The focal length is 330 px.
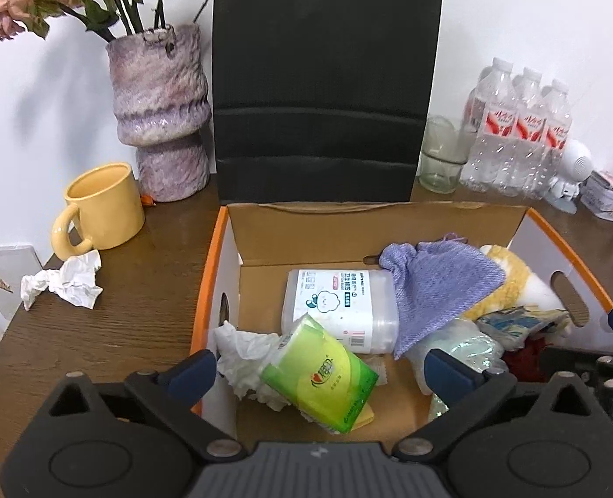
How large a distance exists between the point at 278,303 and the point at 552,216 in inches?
19.35

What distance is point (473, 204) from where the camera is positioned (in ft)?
1.007

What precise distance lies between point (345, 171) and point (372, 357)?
0.248 meters

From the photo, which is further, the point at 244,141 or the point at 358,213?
the point at 244,141

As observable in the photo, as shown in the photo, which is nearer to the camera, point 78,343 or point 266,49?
point 78,343

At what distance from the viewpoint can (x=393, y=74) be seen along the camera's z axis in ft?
1.083

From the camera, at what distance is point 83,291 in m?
0.280

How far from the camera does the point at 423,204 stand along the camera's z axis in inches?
11.87

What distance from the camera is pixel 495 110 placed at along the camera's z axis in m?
0.400

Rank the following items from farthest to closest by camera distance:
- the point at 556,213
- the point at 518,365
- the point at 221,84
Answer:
the point at 556,213 > the point at 221,84 > the point at 518,365

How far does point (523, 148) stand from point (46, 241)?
1010mm

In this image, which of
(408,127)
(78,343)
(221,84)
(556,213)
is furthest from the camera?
(556,213)

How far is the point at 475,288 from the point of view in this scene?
200 millimetres

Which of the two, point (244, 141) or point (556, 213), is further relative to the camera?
point (556, 213)

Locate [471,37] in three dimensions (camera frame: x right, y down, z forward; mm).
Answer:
(247, -333, 381)

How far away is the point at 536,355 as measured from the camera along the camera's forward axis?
189 millimetres

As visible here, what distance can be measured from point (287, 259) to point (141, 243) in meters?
0.187

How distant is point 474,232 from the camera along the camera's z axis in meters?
0.328

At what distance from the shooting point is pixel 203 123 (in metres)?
0.399

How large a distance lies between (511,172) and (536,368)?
1.322 feet

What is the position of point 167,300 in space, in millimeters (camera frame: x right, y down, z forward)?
(-135, 48, 294)

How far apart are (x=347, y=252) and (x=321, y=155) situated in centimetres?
14.0

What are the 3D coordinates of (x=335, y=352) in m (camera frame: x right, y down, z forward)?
(0.018, 0.064, 0.196)
